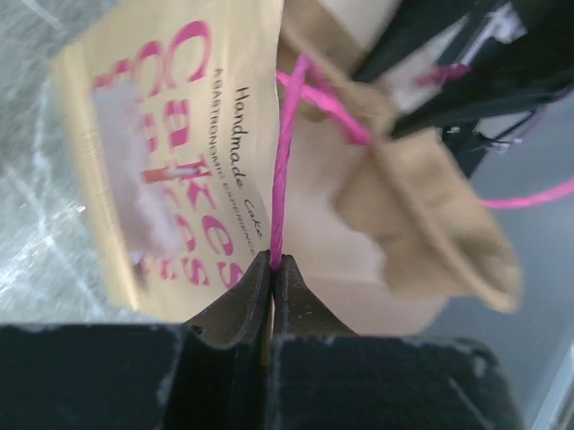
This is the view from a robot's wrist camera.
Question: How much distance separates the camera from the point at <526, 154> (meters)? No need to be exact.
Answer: 0.63 meters, roughly.

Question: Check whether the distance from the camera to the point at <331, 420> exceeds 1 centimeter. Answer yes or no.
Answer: Yes.

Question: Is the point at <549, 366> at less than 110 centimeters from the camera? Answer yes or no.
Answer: Yes.

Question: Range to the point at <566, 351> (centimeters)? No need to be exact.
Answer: Close to 66 centimeters.

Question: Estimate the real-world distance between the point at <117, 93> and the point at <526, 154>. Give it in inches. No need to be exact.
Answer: Straight line: 25 inches.

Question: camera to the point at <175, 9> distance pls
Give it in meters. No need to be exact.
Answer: It's roughly 0.18 meters from the lens.

